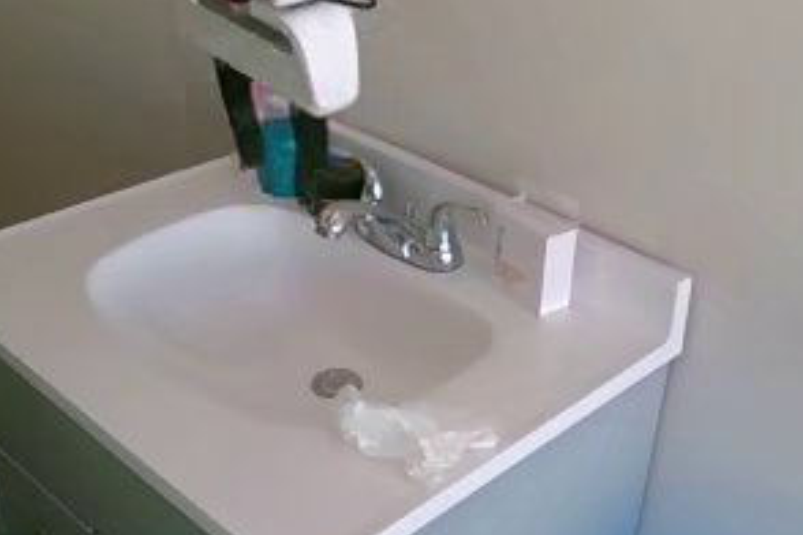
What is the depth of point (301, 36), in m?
0.748
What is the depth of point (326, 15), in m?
0.755
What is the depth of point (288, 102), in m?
0.823
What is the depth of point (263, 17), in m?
0.791
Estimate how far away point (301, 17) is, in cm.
74.5
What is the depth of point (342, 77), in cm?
77.9
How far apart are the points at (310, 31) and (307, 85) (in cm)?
4.1
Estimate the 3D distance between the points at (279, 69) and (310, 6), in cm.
6.3
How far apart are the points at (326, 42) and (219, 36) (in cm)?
13.6
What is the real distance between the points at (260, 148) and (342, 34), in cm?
19.4
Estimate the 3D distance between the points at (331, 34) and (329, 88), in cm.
3.8
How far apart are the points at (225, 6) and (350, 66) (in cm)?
12.8
